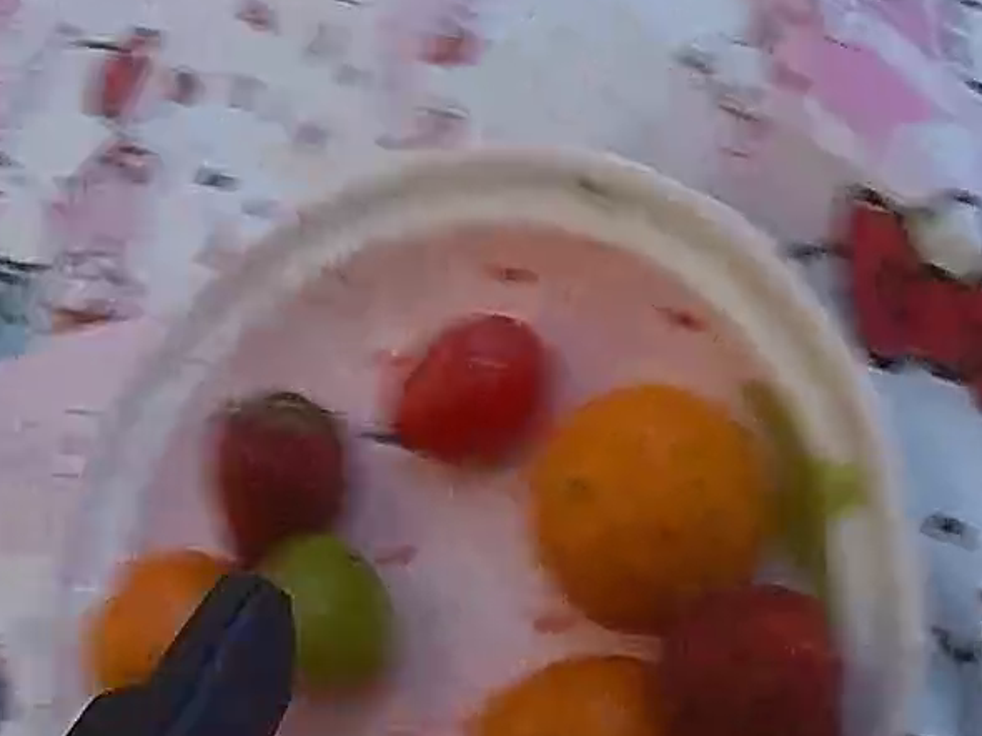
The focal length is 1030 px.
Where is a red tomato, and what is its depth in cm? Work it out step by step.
Pixel: (473, 393)
Endpoints: (450, 461), (498, 316)
Size in pixels = √((498 - 450)² + (461 - 316)²) = 153 px
Real size ≈ 3.2 cm
Distance = focal length × real size / size in pixels = 1030 × 3.2 / 153 = 21.5 cm
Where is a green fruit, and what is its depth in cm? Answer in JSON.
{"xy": [343, 618], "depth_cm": 19.0}
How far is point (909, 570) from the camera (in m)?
0.151
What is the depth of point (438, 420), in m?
0.205
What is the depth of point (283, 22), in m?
0.285
